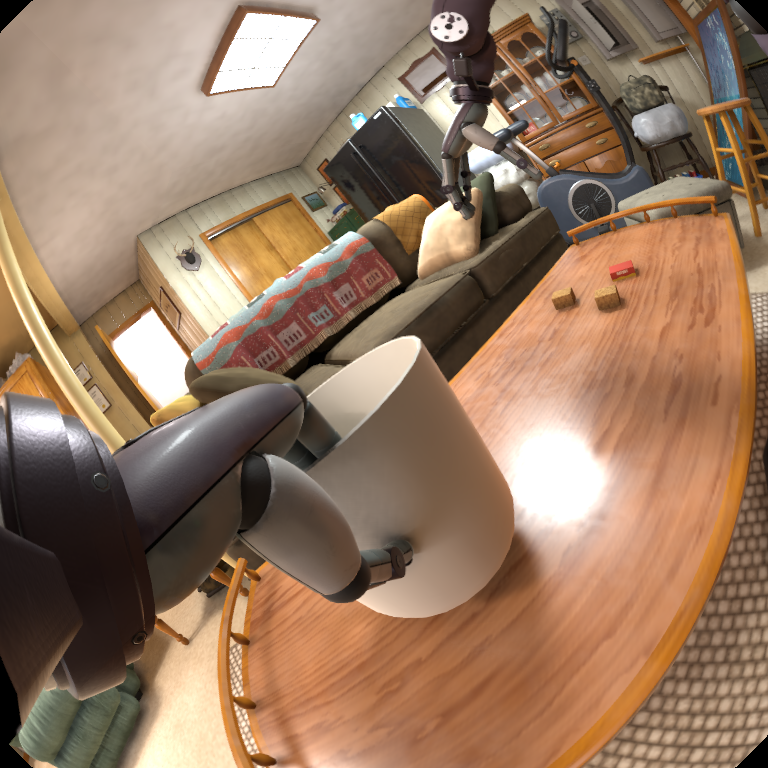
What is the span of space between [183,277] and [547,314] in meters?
2.975

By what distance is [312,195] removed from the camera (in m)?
3.416

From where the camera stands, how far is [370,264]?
4.430 feet

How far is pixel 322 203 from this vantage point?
11.474ft

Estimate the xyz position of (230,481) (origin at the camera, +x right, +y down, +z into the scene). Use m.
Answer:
(-0.037, 0.023, 0.067)

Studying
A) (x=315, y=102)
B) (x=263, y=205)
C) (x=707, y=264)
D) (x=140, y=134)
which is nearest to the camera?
(x=707, y=264)

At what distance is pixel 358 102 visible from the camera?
94.93 inches

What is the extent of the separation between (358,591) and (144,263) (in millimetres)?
3592

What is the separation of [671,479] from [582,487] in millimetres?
93

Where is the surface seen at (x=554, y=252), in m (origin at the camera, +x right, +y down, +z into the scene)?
(0.782, -0.603, 1.206)

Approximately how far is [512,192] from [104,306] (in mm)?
4039

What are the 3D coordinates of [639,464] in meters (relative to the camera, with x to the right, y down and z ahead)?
(0.246, 0.078, 0.225)

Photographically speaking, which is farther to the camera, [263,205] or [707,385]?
[263,205]

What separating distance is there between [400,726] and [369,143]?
2982mm

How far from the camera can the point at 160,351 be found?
372.0 centimetres

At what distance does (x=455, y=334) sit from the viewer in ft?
3.188

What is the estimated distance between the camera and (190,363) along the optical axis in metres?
1.124

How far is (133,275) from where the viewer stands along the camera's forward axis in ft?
8.628

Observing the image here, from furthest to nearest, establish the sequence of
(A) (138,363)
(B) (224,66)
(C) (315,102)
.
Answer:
(A) (138,363), (C) (315,102), (B) (224,66)

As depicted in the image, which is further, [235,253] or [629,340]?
[235,253]

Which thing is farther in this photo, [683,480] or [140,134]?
[140,134]

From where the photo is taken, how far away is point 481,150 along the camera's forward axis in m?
1.965

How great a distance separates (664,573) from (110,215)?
3112mm
